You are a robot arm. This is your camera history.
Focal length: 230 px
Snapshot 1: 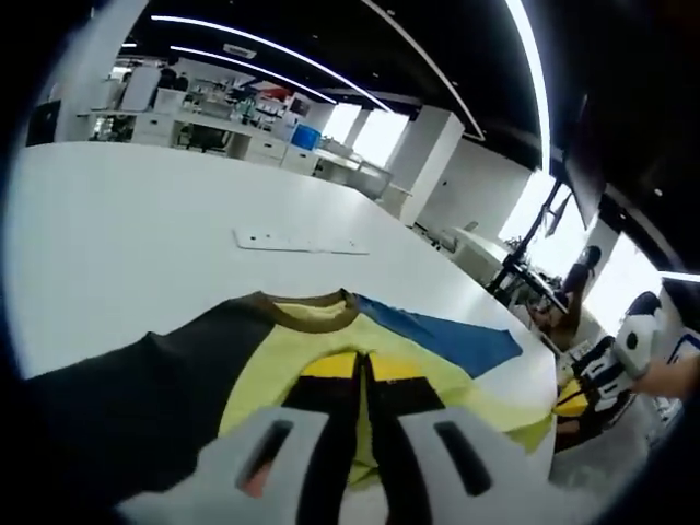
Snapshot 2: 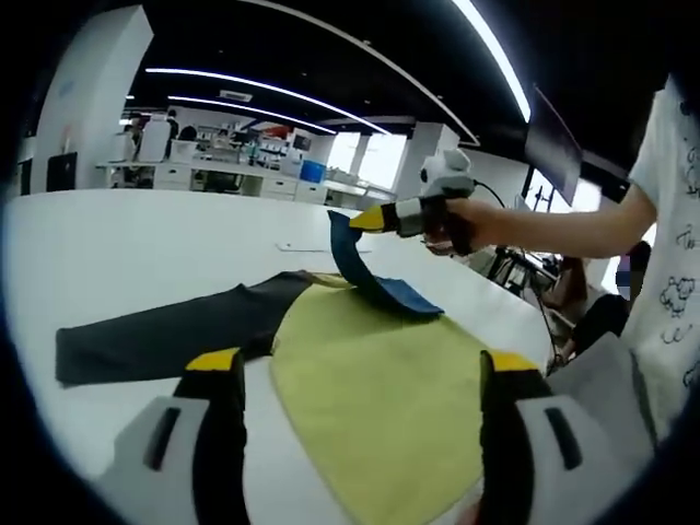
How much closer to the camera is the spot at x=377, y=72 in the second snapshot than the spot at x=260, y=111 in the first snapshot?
170.0 cm
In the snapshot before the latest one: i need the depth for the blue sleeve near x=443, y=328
37.6 cm
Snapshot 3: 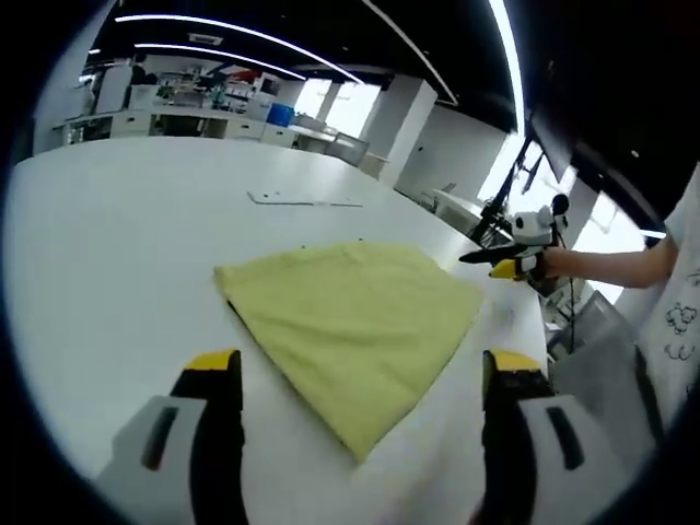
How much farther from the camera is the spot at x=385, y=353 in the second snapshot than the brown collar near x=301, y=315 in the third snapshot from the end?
4.7 cm
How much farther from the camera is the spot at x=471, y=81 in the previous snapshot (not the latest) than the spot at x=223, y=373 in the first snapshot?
219.3 cm
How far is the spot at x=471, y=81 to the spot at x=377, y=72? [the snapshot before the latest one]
155.7 cm
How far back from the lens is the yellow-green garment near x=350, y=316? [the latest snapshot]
23.4 cm
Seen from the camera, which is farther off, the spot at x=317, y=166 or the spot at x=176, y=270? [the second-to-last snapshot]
the spot at x=317, y=166
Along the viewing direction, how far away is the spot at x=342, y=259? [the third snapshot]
31.8 cm
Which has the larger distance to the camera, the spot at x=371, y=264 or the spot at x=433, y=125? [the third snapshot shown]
the spot at x=433, y=125
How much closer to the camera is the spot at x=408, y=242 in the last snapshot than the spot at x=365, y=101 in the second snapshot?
378.8 cm
